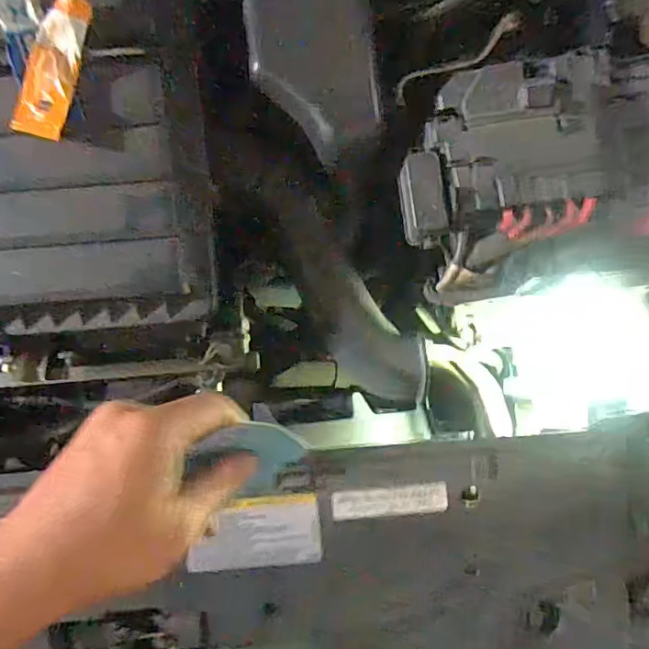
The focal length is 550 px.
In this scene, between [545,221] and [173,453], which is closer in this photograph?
[173,453]

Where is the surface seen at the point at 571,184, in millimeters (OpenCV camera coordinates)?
(191, -108, 436)

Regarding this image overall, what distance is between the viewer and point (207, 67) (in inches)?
18.52

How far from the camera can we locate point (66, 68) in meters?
0.395

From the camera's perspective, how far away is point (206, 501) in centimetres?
27.3

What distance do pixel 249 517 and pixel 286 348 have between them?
0.588ft

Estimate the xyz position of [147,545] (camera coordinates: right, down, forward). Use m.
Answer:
(-0.082, 0.102, 0.245)

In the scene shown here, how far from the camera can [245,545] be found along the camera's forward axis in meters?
0.430

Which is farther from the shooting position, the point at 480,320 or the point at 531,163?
the point at 480,320

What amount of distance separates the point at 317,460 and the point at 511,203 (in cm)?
24.9

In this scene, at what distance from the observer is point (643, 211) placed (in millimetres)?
447

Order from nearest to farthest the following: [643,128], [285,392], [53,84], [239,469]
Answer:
[239,469], [53,84], [643,128], [285,392]

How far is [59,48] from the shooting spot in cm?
39.2

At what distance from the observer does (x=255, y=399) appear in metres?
0.543

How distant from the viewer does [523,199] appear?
432 millimetres

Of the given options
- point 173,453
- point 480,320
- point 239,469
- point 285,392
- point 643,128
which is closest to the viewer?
point 173,453

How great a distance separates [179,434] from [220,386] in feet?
0.896

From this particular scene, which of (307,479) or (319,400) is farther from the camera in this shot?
(319,400)

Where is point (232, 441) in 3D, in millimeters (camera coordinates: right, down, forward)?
(-49, 62, 286)

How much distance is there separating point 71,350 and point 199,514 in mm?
322

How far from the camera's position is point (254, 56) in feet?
1.418

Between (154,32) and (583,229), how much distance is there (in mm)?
376

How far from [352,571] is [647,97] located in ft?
1.533
